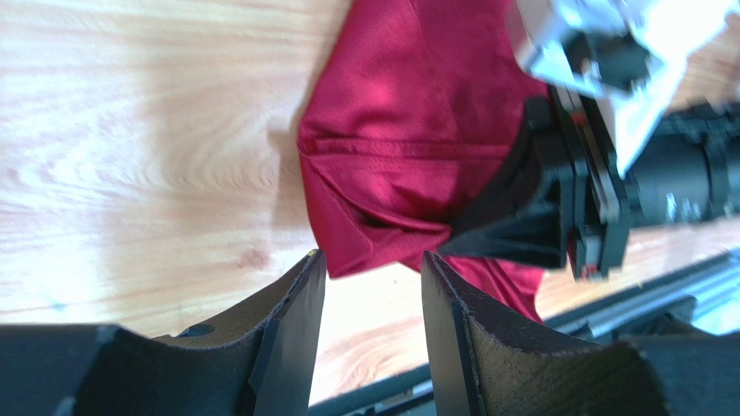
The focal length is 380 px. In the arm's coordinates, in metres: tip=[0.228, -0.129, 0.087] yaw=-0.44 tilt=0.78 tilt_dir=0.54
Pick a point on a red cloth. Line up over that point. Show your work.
Red cloth: at (409, 123)
Spot straight below the gripper: (308, 213)
Error right in the image ≈ 0.067 m
Error up in the image ≈ 0.050 m
Image right, in the arm's axes = (cos(yaw), sin(yaw)) = (cos(-0.44), sin(-0.44)) = (0.905, -0.426)
Image up, in the arm's axes = (-sin(yaw), cos(yaw)) = (0.426, 0.905)
Move = error right · image right + error up · image up = 0.067 · (0.905, -0.426) + 0.050 · (0.426, 0.905) = (0.082, 0.017) m
Goal = tip + move = (0.228, -0.129) + (0.082, 0.017) = (0.310, -0.112) m
Length of the move = √(0.082² + 0.017²) = 0.084 m
Lined up to begin with (within 0.02 m)? 0.084 ≥ 0.02, so no
